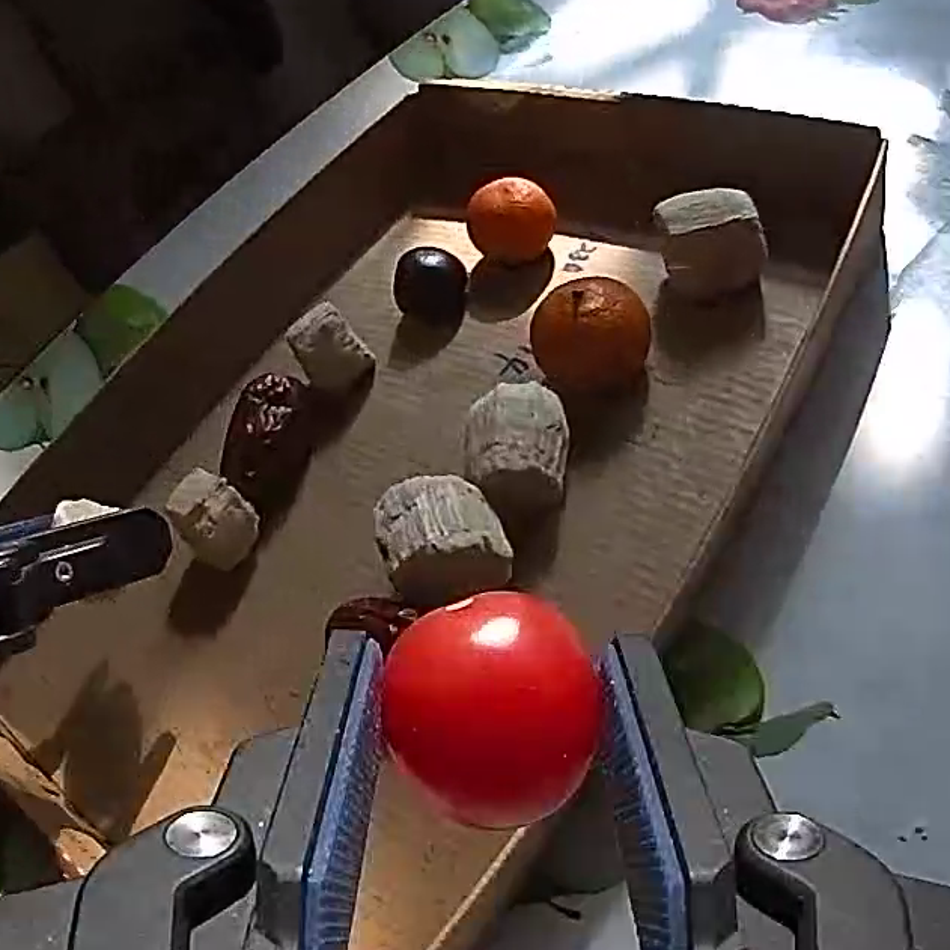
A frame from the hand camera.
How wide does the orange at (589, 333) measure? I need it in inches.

~1.4 inches

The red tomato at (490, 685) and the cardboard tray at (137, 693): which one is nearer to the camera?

The red tomato

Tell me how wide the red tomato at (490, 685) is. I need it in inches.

~1.1 inches

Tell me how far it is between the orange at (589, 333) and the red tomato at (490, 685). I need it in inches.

~6.2 inches

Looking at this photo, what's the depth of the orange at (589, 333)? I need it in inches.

~10.1 inches

